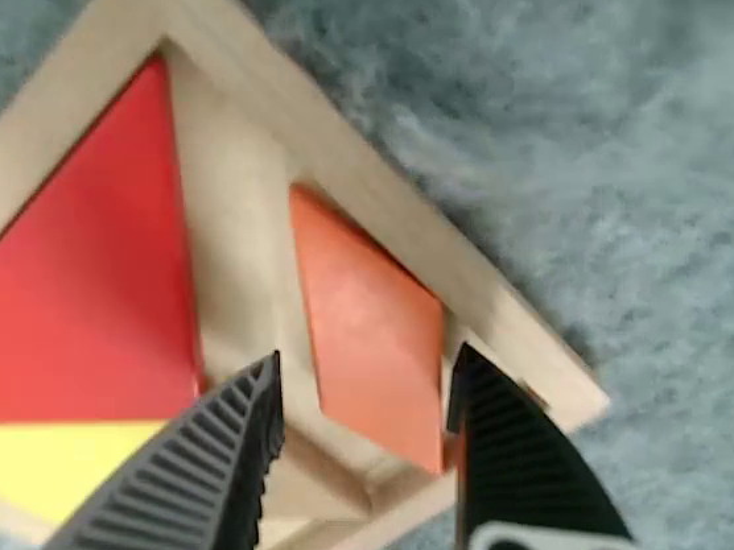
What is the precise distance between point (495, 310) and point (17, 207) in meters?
0.085

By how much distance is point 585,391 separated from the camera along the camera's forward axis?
4.99 inches

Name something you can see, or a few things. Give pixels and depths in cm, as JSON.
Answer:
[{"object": "red triangle", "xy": [71, 265], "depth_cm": 10.1}, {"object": "tray", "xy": [361, 158], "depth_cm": 9.6}]

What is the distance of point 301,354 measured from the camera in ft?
0.405

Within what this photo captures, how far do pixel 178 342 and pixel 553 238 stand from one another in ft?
0.245

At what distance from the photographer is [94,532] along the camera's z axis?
0.255 feet

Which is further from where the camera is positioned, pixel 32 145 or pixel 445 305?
pixel 445 305

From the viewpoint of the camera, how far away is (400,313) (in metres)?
0.112

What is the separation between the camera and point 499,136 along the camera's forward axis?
0.346 feet

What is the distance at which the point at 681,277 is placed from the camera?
12.5 centimetres

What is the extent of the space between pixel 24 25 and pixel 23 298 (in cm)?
4.5

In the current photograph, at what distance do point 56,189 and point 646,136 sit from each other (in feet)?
0.329

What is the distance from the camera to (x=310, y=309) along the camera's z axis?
0.111 meters

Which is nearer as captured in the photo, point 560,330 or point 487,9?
point 487,9

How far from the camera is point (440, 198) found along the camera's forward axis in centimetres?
11.1

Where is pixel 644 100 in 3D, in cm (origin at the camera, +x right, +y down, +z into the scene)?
(4.7, -3.0, 10.5)

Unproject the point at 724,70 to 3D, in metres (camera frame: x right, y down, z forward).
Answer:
(0.060, -0.034, 0.104)
